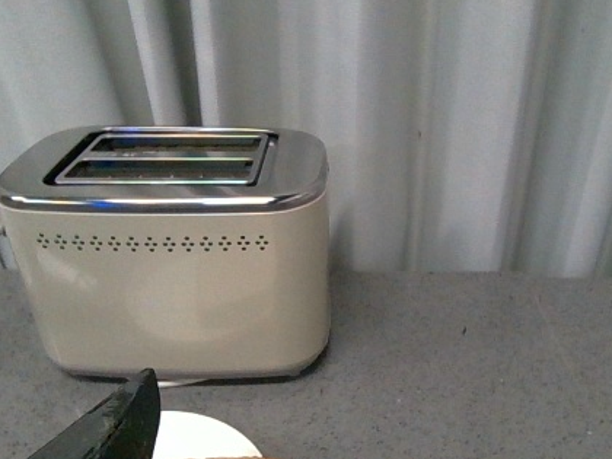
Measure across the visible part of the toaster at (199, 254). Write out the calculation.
Real size ≈ 23.7 cm
Edges: (13, 254), (327, 254)
Size in the image = 327 − 13 = 314 px
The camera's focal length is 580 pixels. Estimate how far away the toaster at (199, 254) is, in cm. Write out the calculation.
Depth = focal length × real size / size in the image = 580 × 23.7 / 314 = 43.8 cm
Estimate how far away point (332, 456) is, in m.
0.439
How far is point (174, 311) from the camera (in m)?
0.454
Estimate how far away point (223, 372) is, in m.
0.489
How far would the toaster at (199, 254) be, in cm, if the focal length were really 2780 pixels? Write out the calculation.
Depth = focal length × real size / size in the image = 2780 × 23.7 / 314 = 209.8 cm
